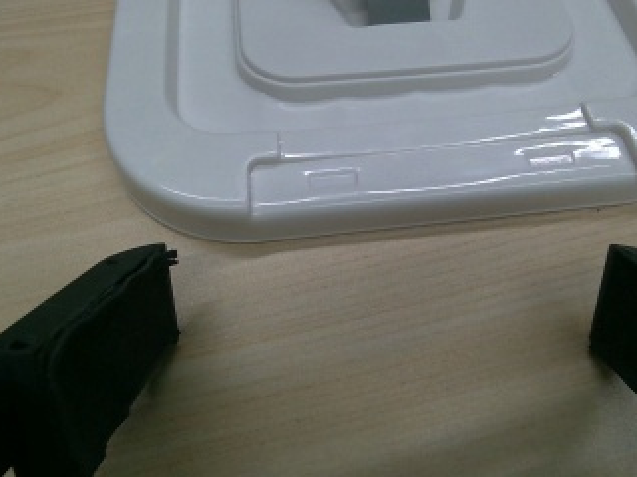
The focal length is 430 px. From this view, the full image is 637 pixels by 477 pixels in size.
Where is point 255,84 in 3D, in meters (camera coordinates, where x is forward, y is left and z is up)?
(0.120, 0.017, 0.043)

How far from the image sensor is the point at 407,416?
8.8cm

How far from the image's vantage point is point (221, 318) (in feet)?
0.329

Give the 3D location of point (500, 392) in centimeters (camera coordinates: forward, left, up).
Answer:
(8.9, -3.9, -3.3)

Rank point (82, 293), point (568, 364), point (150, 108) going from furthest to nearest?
point (150, 108) > point (568, 364) > point (82, 293)

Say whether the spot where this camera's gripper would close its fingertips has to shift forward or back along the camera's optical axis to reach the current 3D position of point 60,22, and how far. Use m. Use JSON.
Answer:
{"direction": "forward", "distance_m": 0.038}

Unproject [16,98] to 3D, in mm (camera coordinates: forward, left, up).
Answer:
(136, 91, 42)

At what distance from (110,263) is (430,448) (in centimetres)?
7.0

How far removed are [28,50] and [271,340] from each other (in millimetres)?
127

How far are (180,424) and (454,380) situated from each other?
0.058 meters

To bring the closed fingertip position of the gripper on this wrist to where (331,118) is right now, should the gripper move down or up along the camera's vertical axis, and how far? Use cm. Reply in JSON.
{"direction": "up", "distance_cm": 4.0}

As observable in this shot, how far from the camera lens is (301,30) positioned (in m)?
0.125

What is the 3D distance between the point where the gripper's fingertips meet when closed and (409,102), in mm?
46

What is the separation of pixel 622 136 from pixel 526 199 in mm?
29

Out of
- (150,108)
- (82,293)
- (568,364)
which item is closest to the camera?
(82,293)

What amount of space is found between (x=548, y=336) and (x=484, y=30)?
0.087 metres

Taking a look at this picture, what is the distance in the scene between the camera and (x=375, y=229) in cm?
10.6

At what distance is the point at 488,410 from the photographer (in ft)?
0.288

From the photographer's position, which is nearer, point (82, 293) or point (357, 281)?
point (82, 293)

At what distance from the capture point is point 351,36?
12.3 centimetres

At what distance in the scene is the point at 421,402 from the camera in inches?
3.51

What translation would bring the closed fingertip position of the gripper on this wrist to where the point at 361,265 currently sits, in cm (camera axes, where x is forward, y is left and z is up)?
(-0.9, 0.6, 0.1)

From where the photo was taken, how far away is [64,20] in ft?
0.494

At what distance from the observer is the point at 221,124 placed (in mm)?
118

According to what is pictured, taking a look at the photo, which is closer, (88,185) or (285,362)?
(285,362)

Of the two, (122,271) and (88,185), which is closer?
(122,271)
